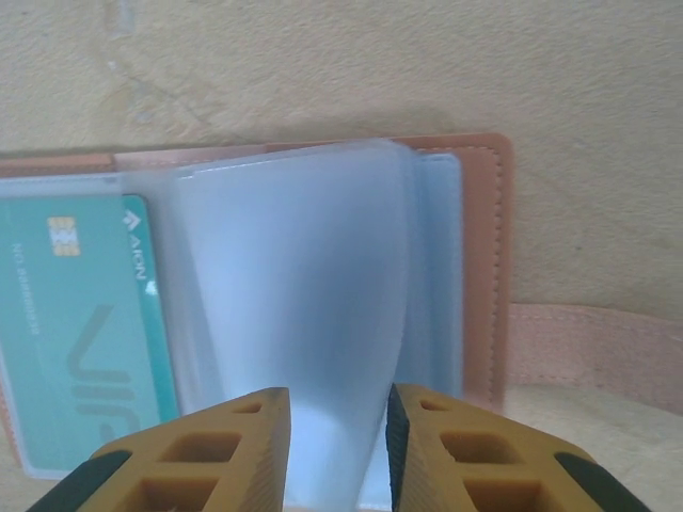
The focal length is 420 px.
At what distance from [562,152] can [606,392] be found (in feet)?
0.201

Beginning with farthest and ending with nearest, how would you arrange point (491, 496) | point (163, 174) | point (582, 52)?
1. point (163, 174)
2. point (582, 52)
3. point (491, 496)

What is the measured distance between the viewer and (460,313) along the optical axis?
0.351 feet

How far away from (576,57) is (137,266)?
118mm

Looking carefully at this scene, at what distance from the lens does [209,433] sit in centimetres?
7.2

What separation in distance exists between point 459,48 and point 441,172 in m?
0.028

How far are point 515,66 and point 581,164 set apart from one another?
2.7 centimetres

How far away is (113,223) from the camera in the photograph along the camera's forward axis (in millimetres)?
113

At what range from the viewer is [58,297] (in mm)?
121

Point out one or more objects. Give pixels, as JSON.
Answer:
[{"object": "bulging clear leaf", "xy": [299, 277]}]

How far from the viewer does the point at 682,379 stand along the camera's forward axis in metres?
0.101

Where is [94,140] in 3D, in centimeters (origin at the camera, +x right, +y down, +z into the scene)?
(-6.8, -3.1, 11.6)

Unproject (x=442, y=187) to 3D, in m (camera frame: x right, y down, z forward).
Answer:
(0.024, -0.016, 0.099)

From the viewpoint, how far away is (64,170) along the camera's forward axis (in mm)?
120

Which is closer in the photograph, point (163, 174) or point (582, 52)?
point (582, 52)

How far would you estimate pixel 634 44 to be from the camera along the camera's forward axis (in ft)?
0.287

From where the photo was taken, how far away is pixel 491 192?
10.0 cm

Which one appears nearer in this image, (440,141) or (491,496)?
(491,496)
